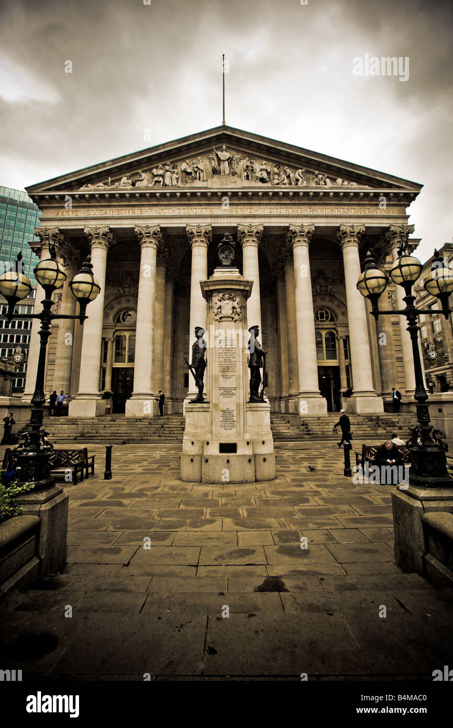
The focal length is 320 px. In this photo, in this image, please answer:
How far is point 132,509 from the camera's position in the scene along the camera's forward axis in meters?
6.21

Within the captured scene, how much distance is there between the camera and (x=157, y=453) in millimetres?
13828

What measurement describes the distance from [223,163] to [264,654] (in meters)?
28.8

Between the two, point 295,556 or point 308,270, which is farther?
point 308,270

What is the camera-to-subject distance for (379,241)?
26516mm

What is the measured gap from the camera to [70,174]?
24328 millimetres

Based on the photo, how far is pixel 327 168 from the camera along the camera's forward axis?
24953 mm

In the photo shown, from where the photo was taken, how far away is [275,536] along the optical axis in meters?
4.82

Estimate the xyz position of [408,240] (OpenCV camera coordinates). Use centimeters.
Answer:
(1510, -1025, 2634)

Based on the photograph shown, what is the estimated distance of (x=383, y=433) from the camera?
1756 centimetres

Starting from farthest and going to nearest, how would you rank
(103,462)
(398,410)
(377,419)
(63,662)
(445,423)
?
(398,410) → (377,419) → (445,423) → (103,462) → (63,662)

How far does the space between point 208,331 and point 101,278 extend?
57.2 feet

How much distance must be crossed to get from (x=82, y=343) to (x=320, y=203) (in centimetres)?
2115

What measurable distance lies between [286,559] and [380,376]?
26094 mm

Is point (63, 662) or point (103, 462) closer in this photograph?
point (63, 662)

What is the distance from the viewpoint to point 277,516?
5.71 metres

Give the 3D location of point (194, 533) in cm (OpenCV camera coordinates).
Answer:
(-50, 266, 495)

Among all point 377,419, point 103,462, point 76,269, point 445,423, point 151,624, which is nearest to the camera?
point 151,624

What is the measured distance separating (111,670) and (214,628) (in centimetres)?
86

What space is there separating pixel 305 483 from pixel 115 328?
25229 mm

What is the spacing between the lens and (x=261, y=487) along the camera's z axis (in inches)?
308

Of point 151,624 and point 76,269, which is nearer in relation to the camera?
point 151,624

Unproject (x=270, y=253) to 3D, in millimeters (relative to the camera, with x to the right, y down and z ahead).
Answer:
(4167, -10492, 30031)
